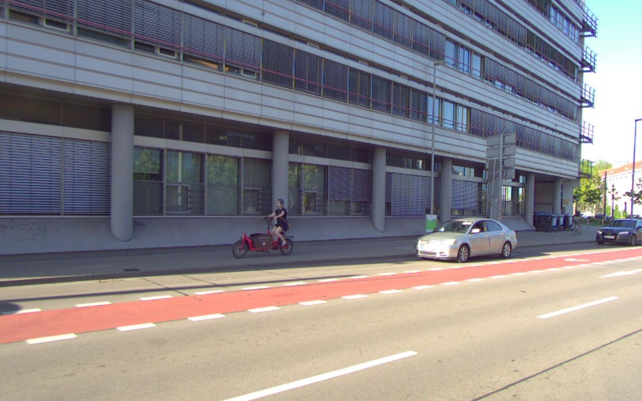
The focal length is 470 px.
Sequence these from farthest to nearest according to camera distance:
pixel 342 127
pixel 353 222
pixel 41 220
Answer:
pixel 353 222, pixel 342 127, pixel 41 220

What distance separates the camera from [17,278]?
398 inches

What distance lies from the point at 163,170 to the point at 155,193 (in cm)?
74

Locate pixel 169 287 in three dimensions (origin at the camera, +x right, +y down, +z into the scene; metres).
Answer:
(-3.08, 1.71, 9.73)

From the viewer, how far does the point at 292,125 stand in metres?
18.1

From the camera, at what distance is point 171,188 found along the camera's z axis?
16.3 meters

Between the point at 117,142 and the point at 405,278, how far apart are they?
9153mm

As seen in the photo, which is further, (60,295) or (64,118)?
(64,118)

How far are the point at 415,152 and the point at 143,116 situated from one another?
14.7 metres

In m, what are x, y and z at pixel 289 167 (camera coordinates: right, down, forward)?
(-1.27, -1.32, 19.80)

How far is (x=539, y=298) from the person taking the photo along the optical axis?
8538 mm

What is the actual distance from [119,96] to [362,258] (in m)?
8.84

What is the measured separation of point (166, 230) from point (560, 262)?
42.0 feet

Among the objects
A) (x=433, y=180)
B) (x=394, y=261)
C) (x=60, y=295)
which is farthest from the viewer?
(x=433, y=180)

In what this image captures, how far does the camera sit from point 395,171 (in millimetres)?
24095

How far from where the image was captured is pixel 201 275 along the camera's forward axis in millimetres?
11544

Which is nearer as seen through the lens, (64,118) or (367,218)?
(64,118)

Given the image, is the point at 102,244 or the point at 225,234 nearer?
the point at 102,244

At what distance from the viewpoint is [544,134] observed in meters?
34.6

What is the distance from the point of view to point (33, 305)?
7826mm

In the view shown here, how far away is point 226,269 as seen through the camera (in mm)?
12735

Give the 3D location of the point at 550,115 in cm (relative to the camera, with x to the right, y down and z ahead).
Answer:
(1731, -620, 3523)

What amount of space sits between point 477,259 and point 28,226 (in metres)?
13.5
